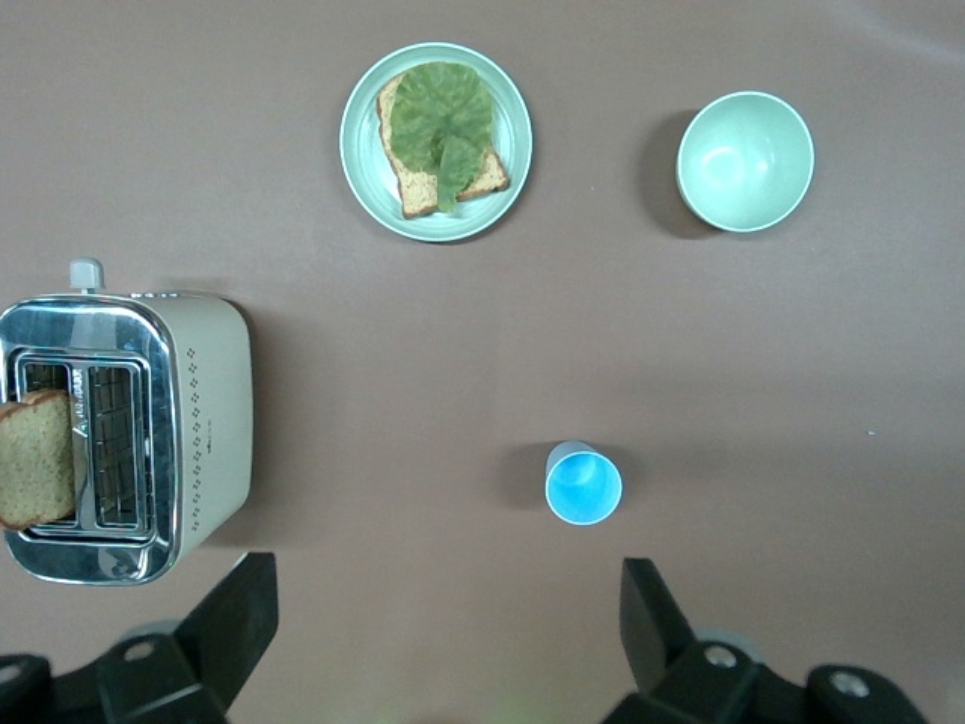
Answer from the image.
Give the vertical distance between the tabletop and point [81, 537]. 17.4 cm
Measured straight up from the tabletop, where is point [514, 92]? 1.7 cm
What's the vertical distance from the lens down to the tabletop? 65.3 cm
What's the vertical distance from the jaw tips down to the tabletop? 49.8 cm
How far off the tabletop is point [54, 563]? 17.6 cm
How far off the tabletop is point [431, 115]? 2.8 cm
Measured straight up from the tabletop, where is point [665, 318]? 0.0 cm
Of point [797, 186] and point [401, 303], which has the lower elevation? point [401, 303]
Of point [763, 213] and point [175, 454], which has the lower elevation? point [763, 213]
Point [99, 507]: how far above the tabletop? 16.8 cm
